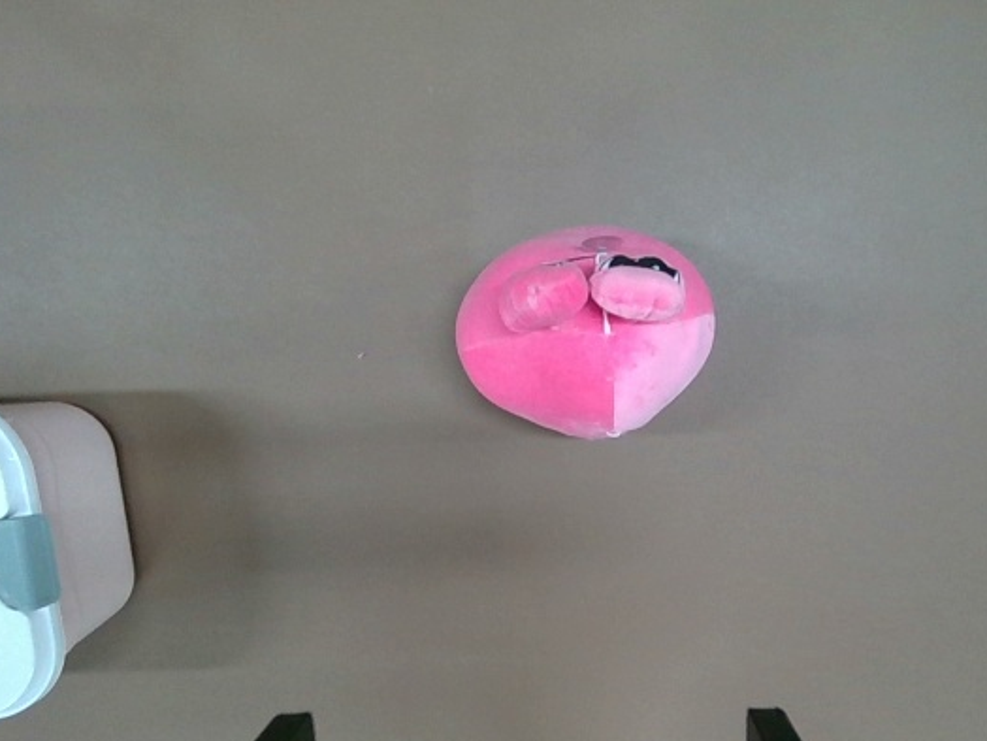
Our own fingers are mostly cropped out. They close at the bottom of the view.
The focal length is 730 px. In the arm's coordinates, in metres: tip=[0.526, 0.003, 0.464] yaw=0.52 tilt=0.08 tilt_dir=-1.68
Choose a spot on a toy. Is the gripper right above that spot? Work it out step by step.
Toy: pixel (586, 347)
Spot straight below the gripper: (587, 428)
Error right in the image ~ 0.005 m
Error up in the image ~ 0.072 m
Image right, in the arm's axes = (cos(yaw), sin(yaw)) = (cos(0.52), sin(0.52)) = (0.868, 0.497)
Image up, in the arm's axes = (-sin(yaw), cos(yaw)) = (-0.497, 0.868)
Move = error right * image right + error up * image up = 0.005 * (0.868, 0.497) + 0.072 * (-0.497, 0.868) = (-0.031, 0.065) m
Target = tip + move = (0.526, 0.003) + (-0.031, 0.065) = (0.495, 0.068) m
Length of the move = sqrt((-0.031)**2 + 0.065**2) = 0.072 m
Lined up (within 0.02 m)? 0.072 >= 0.02, so no
